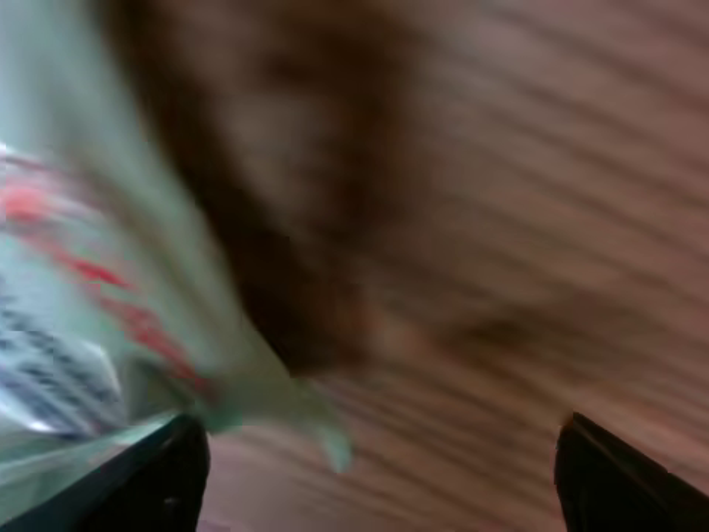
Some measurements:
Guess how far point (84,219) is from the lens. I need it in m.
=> That's 0.091 m.
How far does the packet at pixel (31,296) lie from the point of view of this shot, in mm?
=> It's 96 mm away.
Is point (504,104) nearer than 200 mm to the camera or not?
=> Yes
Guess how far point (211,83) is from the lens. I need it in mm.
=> Roughly 83 mm from the viewpoint.
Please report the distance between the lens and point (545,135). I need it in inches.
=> 3.3 in or so.
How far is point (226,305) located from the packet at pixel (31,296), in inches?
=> Close to 1.5 in.
